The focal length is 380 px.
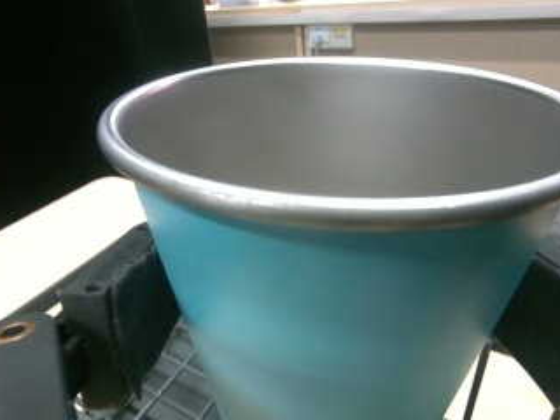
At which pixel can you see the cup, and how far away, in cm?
(343,263), 4.6 cm

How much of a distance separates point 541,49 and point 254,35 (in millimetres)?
1026

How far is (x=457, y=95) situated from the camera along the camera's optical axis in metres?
0.091

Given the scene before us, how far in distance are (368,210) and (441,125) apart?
6.7cm

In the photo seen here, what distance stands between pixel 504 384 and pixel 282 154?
21.4 cm

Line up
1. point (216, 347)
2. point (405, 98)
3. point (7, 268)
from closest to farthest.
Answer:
1. point (216, 347)
2. point (405, 98)
3. point (7, 268)

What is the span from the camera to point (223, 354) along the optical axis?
69 millimetres

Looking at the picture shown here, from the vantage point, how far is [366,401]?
64 millimetres

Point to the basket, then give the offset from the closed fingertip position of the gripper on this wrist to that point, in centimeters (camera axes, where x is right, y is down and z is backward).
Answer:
[177, 385], offset (-6.9, 8.9, -10.0)

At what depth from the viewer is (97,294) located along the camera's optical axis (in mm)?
65

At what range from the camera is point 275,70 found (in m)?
0.109

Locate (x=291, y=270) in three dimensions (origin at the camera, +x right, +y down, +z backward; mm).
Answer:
(2, 8, -48)

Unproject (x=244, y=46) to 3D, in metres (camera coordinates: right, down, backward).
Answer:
(-0.150, -0.695, -1.616)

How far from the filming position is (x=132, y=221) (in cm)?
42.9

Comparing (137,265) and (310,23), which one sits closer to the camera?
(137,265)

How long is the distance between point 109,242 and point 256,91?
341mm

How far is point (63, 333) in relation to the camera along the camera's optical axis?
6.8 cm

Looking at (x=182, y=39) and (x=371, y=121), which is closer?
(x=371, y=121)

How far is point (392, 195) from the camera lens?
0.372 feet
